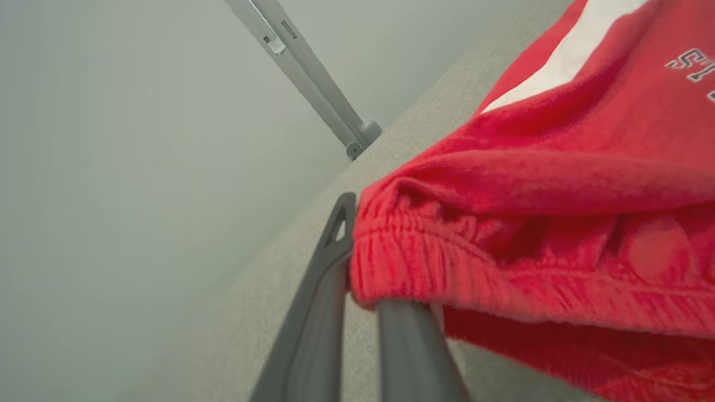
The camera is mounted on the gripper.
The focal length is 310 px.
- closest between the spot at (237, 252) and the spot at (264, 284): spot at (264, 284)
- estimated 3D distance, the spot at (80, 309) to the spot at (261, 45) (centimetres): 59
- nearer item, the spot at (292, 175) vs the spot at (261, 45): spot at (261, 45)
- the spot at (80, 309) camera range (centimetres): 54
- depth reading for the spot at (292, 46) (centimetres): 54
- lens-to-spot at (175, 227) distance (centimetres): 56
